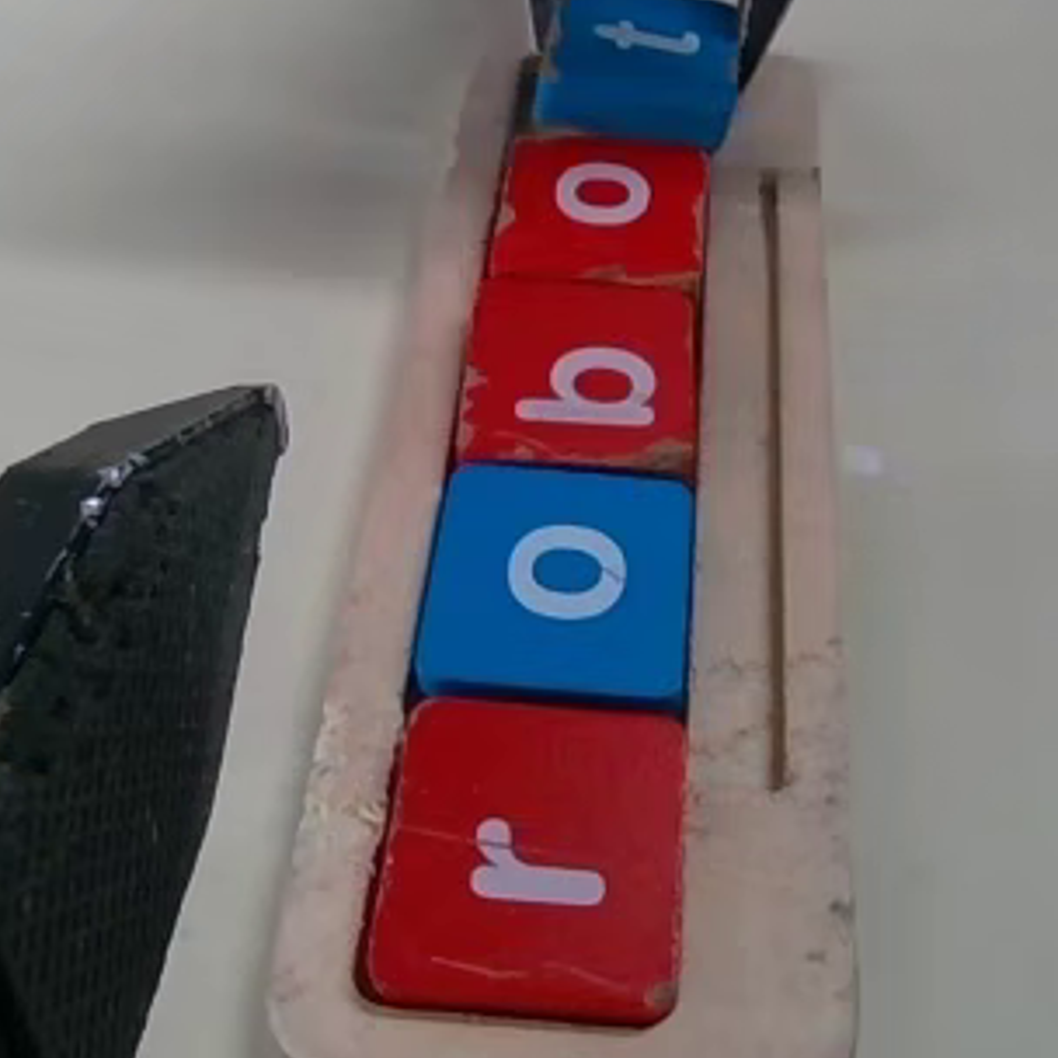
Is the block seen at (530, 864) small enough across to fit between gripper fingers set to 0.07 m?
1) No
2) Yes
2

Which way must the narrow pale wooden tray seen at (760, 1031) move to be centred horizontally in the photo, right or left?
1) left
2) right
1

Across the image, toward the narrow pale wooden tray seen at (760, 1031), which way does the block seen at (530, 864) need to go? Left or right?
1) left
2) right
2

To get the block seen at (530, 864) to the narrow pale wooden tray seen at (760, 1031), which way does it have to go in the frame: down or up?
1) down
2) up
1

